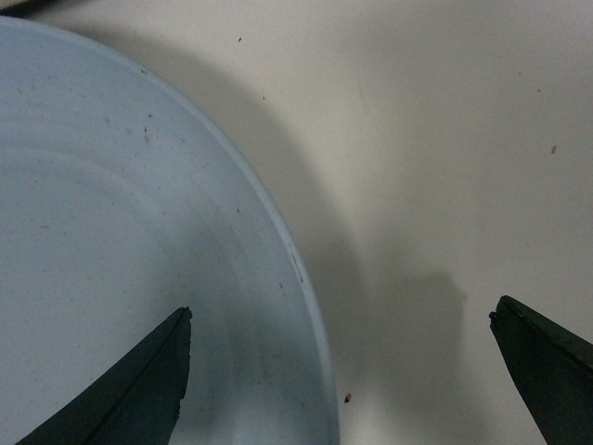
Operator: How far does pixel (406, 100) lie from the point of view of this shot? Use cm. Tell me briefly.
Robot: 12 centimetres, roughly.
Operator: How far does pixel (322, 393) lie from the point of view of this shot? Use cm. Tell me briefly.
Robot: 8 centimetres, roughly.
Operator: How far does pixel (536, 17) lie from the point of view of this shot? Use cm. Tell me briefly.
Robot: 12 centimetres, roughly.
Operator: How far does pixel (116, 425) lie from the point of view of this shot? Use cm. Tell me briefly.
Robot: 7 centimetres, roughly.
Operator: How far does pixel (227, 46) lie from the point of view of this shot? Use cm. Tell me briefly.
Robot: 12 centimetres, roughly.
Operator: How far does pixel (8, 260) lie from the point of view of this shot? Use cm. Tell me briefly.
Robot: 12 centimetres, roughly.
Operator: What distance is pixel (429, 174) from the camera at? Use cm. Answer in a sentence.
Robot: The camera is 11 centimetres from pixel (429, 174).
